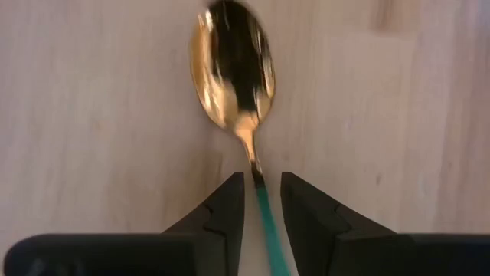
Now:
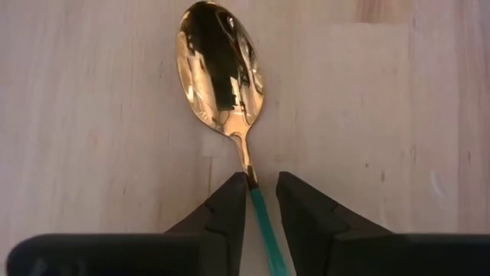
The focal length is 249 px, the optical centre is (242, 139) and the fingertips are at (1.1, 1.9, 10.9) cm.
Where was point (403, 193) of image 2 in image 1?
[394, 195]
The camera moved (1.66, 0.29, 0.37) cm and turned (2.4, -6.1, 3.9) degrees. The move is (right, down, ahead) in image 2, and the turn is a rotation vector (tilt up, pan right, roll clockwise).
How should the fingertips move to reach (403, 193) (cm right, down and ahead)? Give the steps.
In image 1: (394, 195)
Lens distortion: small
Without the rotation = (394, 195) rotated by (-2.4, 6.1, -3.9) degrees = (439, 198)
Disparity in x = 439 - 403 = 36 px
Pixels from centre = 439 - 242 = 197 px
Depth = (focal length × move right - pixels from centre × move ahead) / disparity = (249 × 1.66 - 197 × 0.37) / 36 = (413.34 - 72.89) / 36 = 340.45 / 36 = 9.5 cm
Right of the camera = (x - centre x) × depth / focal length = (403 - 242) × 9.5 / 249 = 6.1 cm
Down from the camera = (y - centre y) × depth / focal length = (193 - 139) × 9.5 / 249 = 2.1 cm
Offset = (right, down, depth) - fingertips = (6.1, 2.1, 9.5) - (1.1, 1.9, 10.9) = (5.0, 0.2, -1.4) cm
Between the fingers? no
